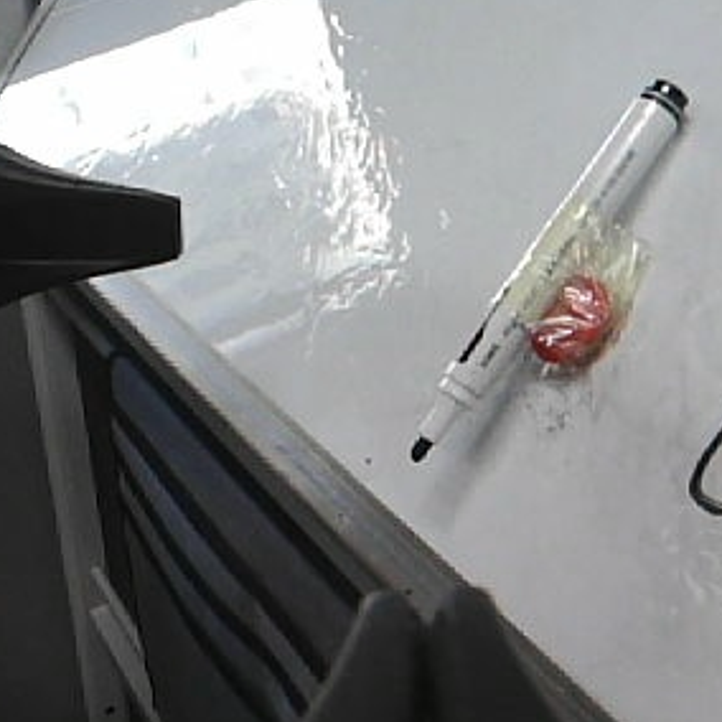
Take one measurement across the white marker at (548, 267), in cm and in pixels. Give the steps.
Physical size: about 14.3 cm
Edges: (414, 459), (675, 86)
Size in pixels = sqrt((675 - 414)^2 + (459 - 86)^2) = 455 px
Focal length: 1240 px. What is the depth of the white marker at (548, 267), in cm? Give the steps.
Depth = focal length * physical size / size in pixels = 1240 * 14.3 / 455 = 39.0 cm
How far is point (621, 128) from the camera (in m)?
0.380
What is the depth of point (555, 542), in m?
0.352
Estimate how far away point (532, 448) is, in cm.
37.4
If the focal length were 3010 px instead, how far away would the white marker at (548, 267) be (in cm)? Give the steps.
Depth = focal length * physical size / size in pixels = 3010 * 14.3 / 455 = 94.6 cm
